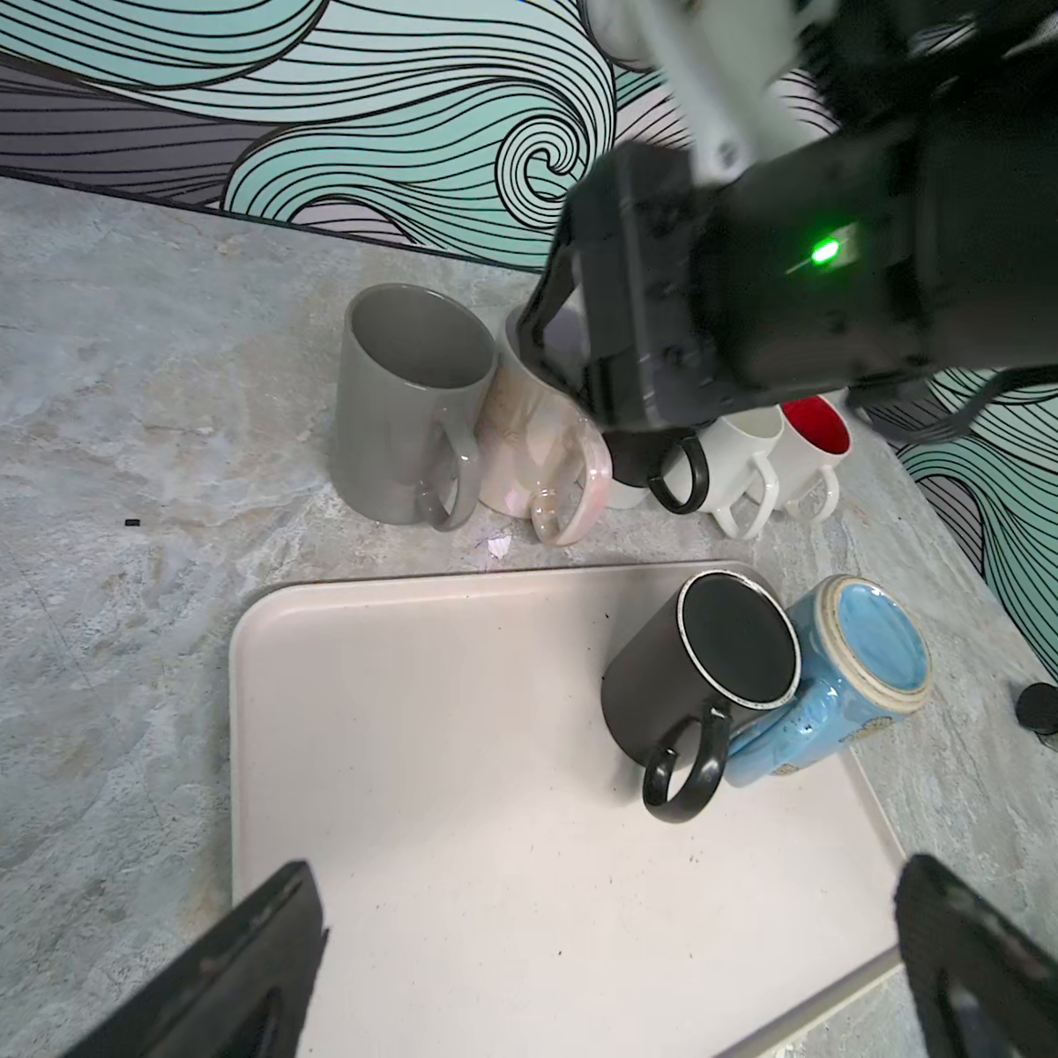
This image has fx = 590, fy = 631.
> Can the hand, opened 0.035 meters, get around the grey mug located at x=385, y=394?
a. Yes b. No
b.
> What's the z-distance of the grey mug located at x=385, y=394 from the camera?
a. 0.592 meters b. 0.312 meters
b.
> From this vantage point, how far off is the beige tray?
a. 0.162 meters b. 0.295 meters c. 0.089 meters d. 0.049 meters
b.
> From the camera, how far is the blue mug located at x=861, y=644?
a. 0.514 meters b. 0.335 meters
b.
